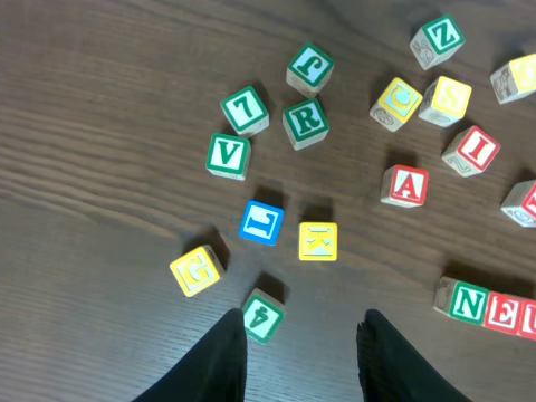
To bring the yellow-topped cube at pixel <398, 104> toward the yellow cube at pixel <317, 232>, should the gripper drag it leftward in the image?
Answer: yes
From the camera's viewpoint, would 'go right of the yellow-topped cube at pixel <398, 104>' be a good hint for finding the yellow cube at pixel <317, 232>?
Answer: no
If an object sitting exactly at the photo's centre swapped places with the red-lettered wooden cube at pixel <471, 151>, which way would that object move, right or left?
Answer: right
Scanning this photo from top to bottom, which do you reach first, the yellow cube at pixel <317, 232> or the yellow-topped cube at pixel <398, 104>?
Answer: the yellow-topped cube
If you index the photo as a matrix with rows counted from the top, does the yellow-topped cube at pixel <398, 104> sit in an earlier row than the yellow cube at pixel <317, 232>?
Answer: yes
